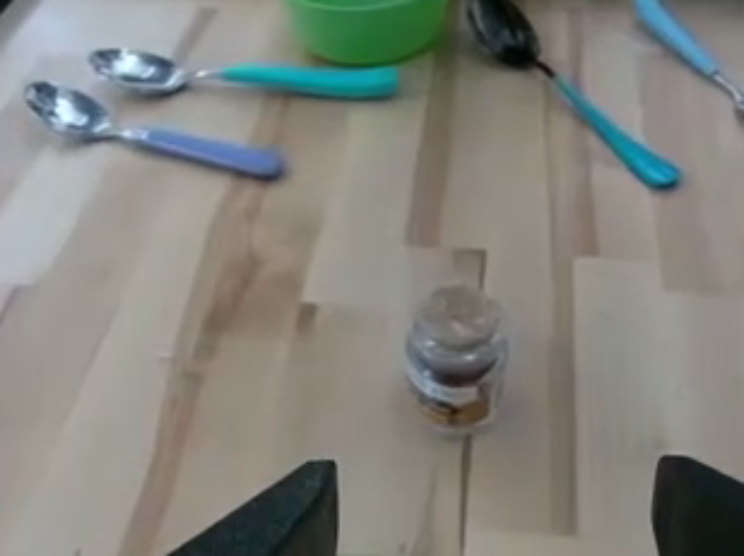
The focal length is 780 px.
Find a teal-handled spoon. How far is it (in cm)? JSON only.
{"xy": [140, 71], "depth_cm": 48.5}
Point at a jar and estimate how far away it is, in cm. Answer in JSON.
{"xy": [456, 338], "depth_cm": 29.1}
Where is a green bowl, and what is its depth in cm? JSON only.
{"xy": [391, 20], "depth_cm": 47.5}
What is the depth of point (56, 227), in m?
0.413
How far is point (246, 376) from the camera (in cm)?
35.1
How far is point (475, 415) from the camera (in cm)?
32.0
